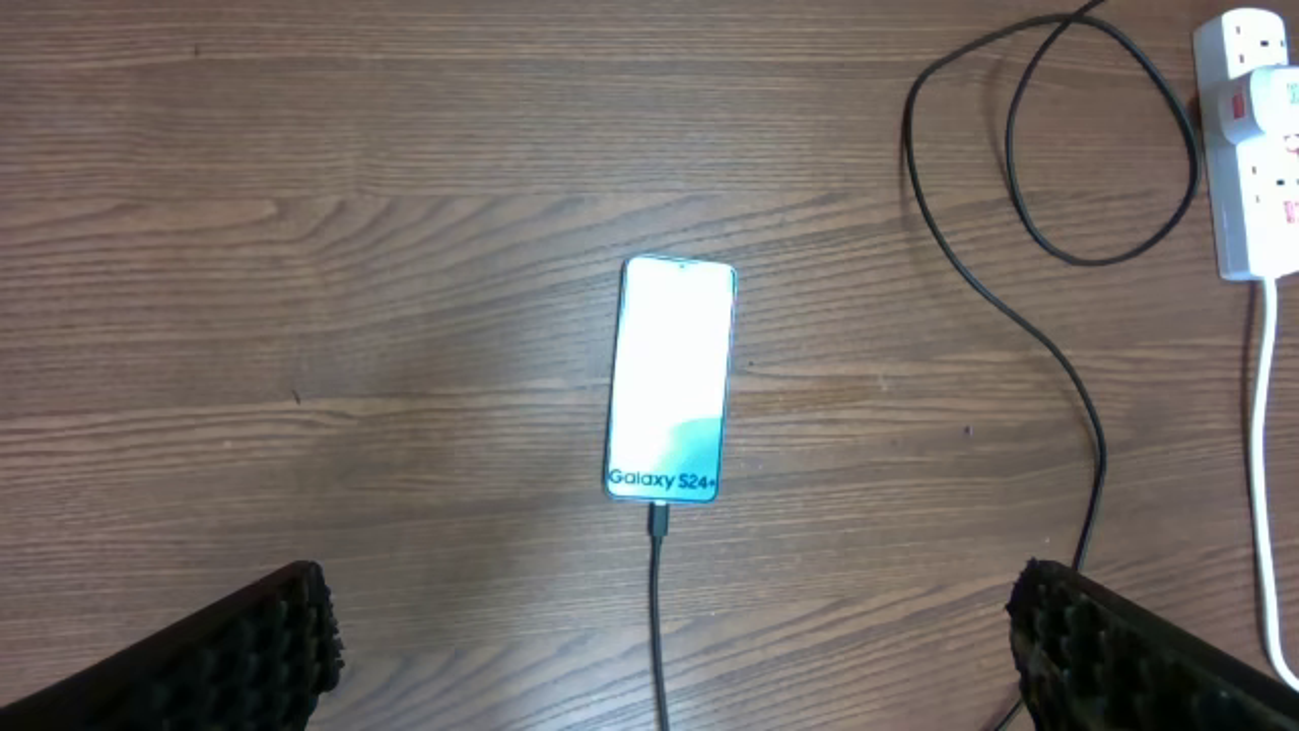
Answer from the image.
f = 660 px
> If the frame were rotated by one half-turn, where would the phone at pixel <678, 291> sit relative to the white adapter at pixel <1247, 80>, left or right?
right
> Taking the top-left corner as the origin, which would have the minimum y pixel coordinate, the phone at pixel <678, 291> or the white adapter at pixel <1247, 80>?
the white adapter
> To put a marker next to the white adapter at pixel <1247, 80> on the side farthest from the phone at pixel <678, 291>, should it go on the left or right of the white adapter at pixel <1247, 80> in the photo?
right
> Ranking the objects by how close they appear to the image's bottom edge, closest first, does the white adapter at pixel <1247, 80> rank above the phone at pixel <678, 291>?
no
